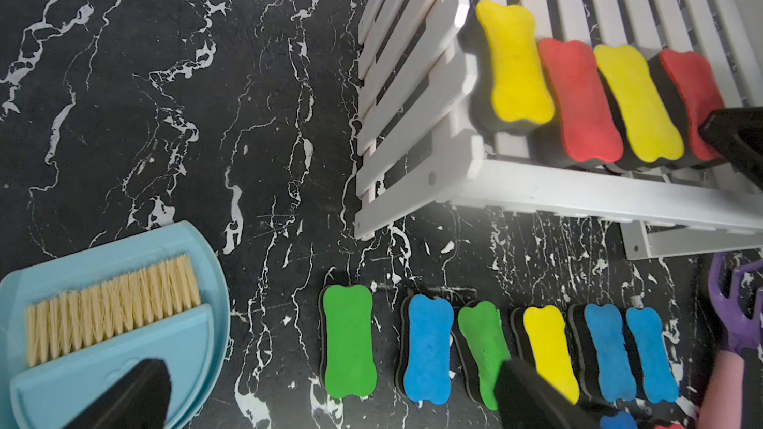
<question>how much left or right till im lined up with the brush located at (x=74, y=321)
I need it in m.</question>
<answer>left by 0.173</answer>
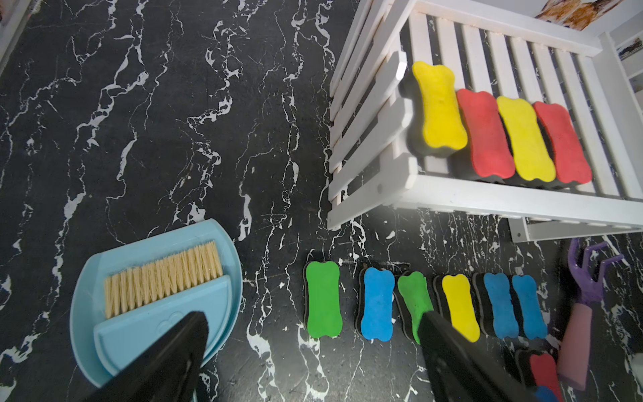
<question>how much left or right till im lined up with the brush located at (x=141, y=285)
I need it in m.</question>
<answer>left by 0.171</answer>
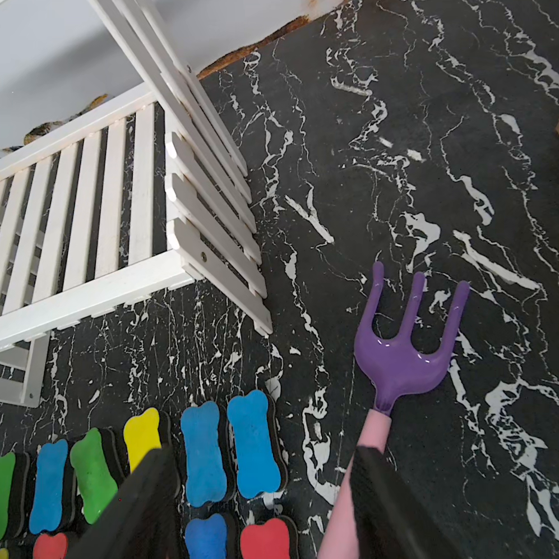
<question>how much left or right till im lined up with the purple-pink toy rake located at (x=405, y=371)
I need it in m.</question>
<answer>right by 0.107</answer>
